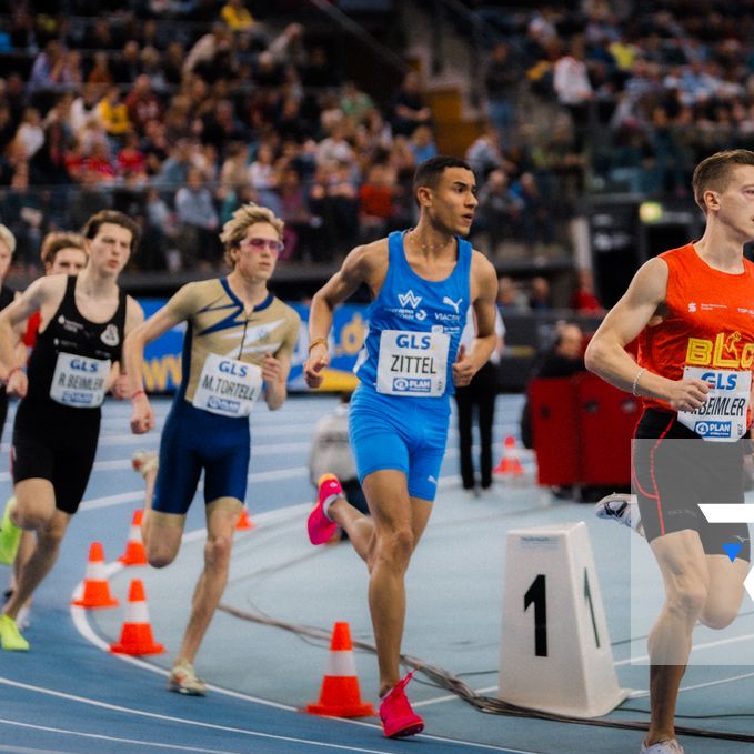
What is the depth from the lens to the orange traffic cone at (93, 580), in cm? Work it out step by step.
Opposite edges: (101, 542), (81, 606)
True span across the line of sight ≈ 36.9 cm
Apparent span = √((101 - 81)² + (606 - 542)²) = 67 px
Focal length ≈ 1980 px
Distance = focal length · true span / apparent span = 1980 · 36.9 / 67 = 1090.5 cm
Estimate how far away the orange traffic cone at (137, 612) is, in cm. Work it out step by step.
Opposite edges: (134, 577), (159, 654)
True span across the line of sight ≈ 38.6 cm
Apparent span = √((159 - 134)² + (654 - 577)²) = 81 px
Distance = focal length · true span / apparent span = 1980 · 38.6 / 81 = 943.6 cm
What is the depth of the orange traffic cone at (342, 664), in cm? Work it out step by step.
Opposite edges: (335, 621), (363, 718)
True span across the line of sight ≈ 39.1 cm
Apparent span = √((363 - 335)² + (718 - 621)²) = 101 px
Distance = focal length · true span / apparent span = 1980 · 39.1 / 101 = 766.5 cm
